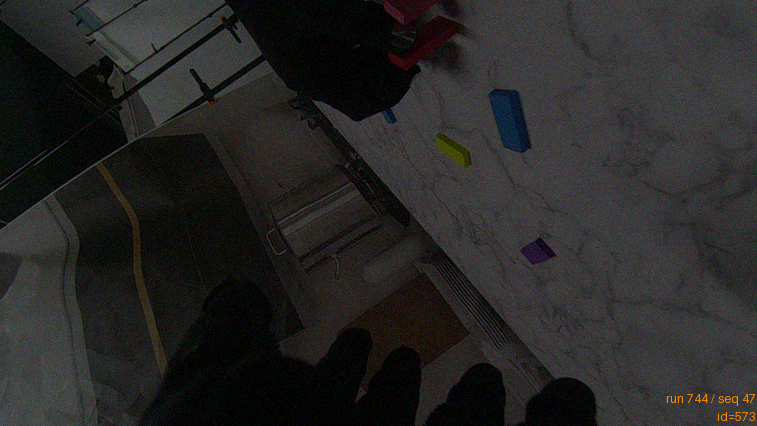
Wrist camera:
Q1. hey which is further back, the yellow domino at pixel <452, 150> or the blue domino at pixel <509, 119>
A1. yellow domino

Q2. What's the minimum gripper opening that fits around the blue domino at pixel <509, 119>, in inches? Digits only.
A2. 0.8

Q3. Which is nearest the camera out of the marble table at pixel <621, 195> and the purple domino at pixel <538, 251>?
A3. marble table

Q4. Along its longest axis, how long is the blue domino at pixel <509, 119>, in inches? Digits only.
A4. 1.8

